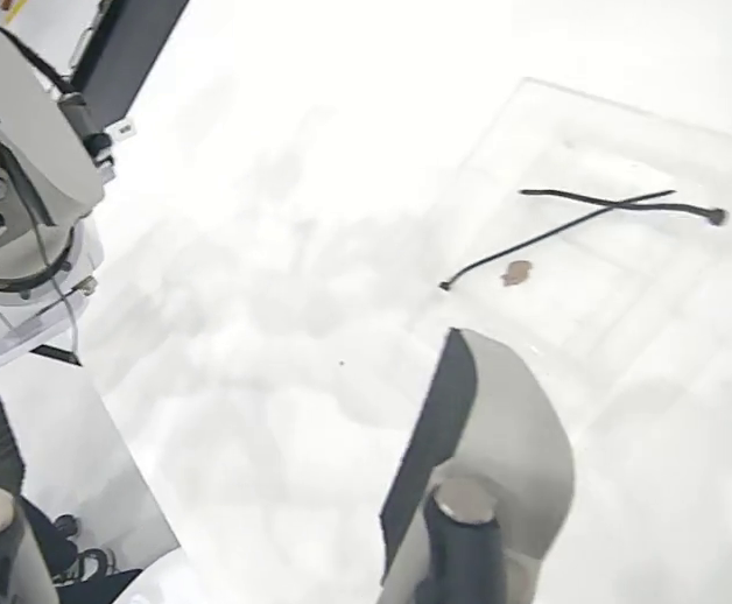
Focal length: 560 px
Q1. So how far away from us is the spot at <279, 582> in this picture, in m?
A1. Looks like 0.291 m.

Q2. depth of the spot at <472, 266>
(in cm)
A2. The spot at <472, 266> sits about 28.4 cm away.

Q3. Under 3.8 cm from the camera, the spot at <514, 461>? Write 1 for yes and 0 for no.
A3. 0

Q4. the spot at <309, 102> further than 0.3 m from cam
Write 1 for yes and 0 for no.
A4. 1

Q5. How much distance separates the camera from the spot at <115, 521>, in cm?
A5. Its depth is about 104.9 cm.

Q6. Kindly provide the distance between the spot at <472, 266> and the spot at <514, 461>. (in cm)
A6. Around 20.1 cm, point to point.

